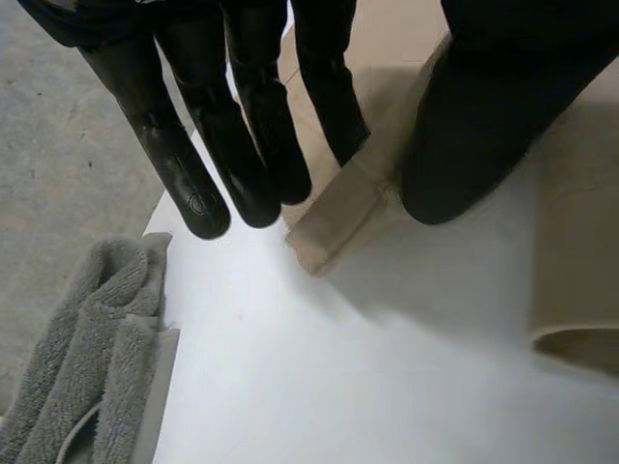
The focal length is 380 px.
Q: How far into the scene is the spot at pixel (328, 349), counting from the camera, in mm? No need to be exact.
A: The camera is 167 millimeters from the spot at pixel (328, 349).
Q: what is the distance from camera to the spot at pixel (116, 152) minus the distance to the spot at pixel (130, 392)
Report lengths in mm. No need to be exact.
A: My estimate is 264 millimeters.
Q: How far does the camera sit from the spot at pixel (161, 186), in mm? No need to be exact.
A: 558 millimeters from the camera.
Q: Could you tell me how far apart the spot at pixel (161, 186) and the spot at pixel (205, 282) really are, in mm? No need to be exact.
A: Roughly 323 millimeters.
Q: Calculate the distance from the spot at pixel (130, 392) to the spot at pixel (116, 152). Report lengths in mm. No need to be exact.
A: Straight line: 374 millimeters.
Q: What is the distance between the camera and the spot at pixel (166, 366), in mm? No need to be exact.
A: Maybe 273 millimeters.
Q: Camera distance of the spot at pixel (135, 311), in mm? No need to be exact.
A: The camera is 298 millimeters from the spot at pixel (135, 311).
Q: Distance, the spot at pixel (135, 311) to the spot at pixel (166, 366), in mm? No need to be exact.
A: Around 55 millimeters.
